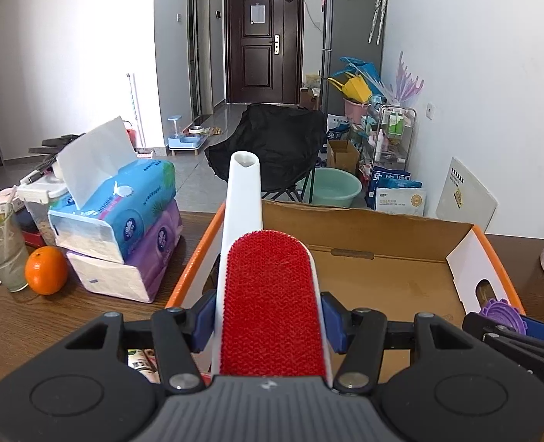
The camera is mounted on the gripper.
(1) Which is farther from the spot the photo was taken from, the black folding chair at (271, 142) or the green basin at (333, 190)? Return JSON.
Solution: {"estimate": "green basin"}
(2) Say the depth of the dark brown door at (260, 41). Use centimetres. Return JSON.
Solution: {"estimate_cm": 380.5}
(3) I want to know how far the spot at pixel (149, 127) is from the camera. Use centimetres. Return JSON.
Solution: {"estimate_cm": 245.7}
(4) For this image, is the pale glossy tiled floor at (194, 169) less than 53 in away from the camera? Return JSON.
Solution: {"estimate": false}
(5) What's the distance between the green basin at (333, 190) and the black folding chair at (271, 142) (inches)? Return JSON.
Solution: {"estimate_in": 21.9}
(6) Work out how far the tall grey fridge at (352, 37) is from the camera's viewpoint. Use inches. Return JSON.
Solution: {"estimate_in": 89.2}
